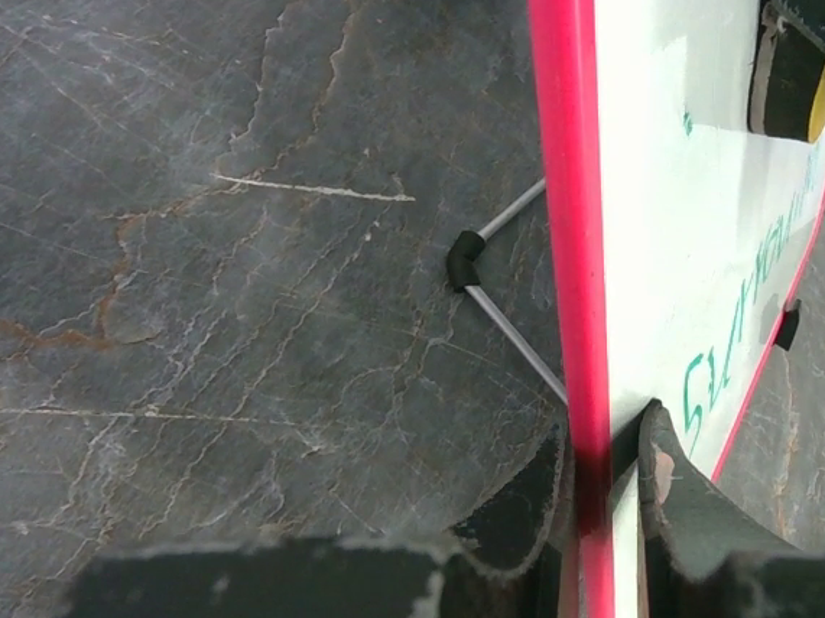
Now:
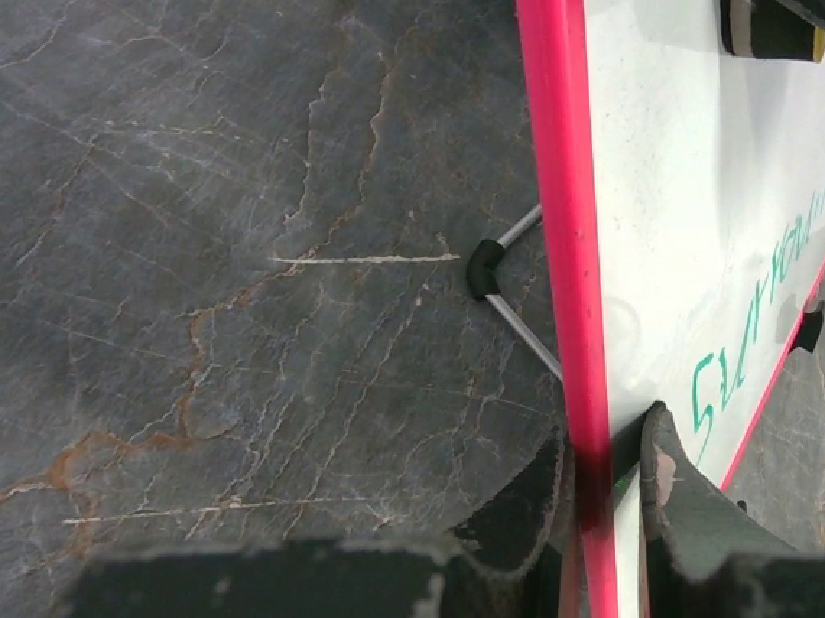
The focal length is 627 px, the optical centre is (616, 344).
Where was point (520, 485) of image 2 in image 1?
on the gripper
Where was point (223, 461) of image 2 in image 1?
[142, 367]
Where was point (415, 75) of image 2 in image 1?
[381, 20]
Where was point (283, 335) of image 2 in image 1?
[220, 251]
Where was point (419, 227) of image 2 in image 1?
[374, 165]
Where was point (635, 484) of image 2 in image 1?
moved
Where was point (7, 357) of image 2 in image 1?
out of view
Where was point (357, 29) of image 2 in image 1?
out of view
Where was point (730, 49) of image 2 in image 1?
moved
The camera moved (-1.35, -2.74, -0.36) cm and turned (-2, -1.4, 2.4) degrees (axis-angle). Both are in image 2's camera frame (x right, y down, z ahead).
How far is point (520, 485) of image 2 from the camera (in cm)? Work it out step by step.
Same point in image 1: it moves with the camera, so can't triangulate
Estimated depth ≈ 9.8 cm
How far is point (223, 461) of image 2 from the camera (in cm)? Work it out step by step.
Same point in image 1: (142, 367)
Lens distortion: small
Without the rotation = (142, 367) rotated by (2, 1.4, -2.4) degrees = (167, 364)
Parallax in y = 364 - 461 = -97 px
Pixels from centre = 364 - 344 = 20 px
Depth = (focal length × move down - pixels from centre × move ahead) / parallax = (627 × (-2.74) - 20 × (-0.36)) / (-97) = (-1717.98 - (-7.2)) / (-97) = -1710.78 / (-97) = 17.6 cm
